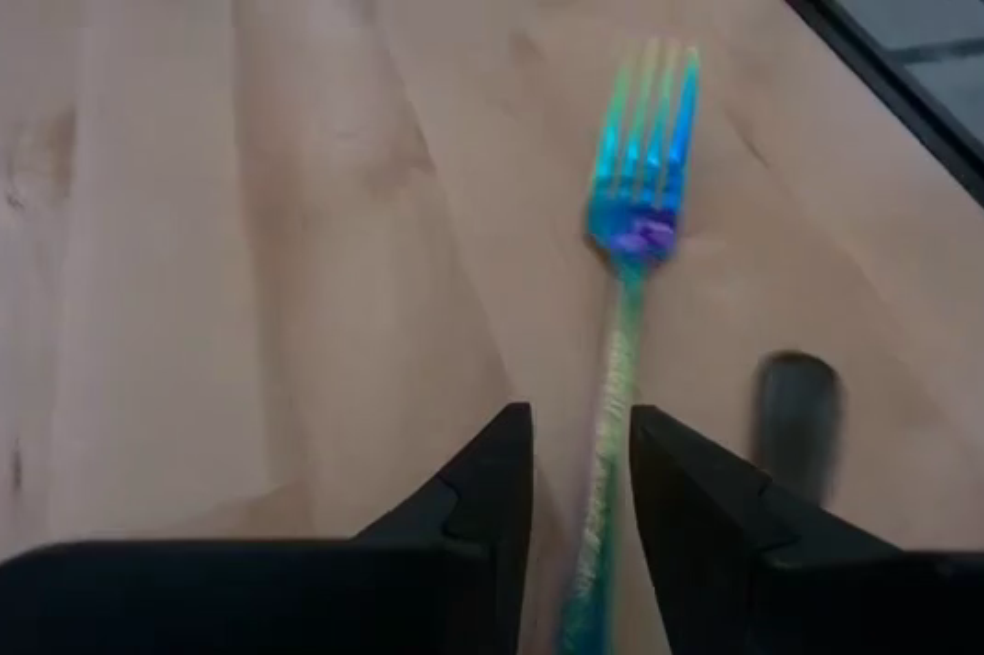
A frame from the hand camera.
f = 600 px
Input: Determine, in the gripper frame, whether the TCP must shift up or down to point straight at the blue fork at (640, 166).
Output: up
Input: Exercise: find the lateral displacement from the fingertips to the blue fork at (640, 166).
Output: right by 1.6 cm
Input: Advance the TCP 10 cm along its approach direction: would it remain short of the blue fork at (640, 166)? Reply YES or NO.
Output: NO
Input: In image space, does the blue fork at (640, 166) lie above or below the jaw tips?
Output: above
